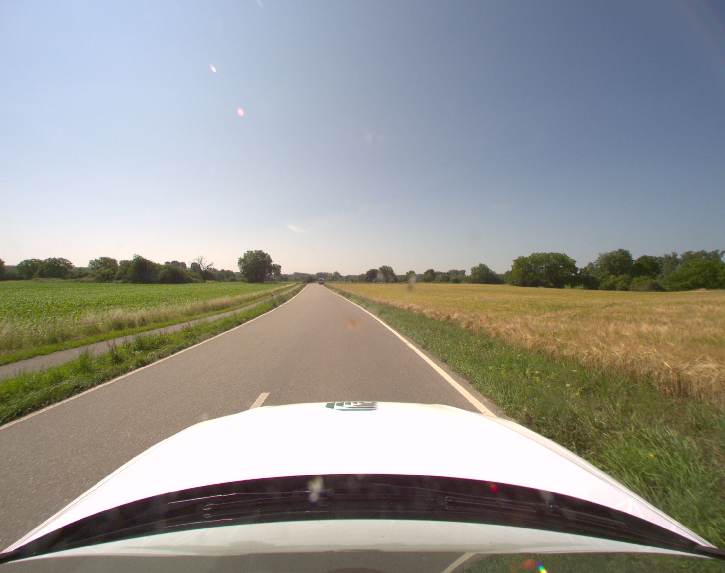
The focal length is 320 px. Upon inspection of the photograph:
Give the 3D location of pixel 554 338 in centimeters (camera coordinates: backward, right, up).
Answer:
(-667, 387, -104)

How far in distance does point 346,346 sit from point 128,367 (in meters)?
4.61

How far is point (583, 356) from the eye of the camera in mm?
5637

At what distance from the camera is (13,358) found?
738 cm

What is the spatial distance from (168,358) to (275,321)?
277 inches

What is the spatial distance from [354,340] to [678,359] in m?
6.16

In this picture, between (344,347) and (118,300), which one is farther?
(118,300)

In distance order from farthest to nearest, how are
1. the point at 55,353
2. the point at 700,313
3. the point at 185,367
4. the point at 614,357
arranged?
the point at 700,313 > the point at 55,353 > the point at 185,367 > the point at 614,357

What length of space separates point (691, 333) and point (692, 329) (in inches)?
62.5

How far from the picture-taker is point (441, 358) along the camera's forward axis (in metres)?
6.46

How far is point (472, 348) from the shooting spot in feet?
21.5

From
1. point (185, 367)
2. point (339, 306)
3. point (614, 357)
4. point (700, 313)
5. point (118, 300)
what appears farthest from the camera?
point (118, 300)

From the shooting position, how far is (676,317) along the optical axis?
11311mm

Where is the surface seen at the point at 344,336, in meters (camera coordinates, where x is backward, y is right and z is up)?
(-9.41, -0.57, -1.46)

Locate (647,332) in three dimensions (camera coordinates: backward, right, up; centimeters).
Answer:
(-718, 610, -96)

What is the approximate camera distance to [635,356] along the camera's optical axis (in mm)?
4907

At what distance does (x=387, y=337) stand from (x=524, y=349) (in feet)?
11.2

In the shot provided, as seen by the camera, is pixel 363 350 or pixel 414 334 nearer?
pixel 363 350

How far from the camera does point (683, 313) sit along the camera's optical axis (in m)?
12.4

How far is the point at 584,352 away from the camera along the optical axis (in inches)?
221

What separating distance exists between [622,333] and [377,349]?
5.08 metres

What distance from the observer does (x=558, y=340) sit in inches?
259

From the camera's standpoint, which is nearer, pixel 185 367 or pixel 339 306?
pixel 185 367
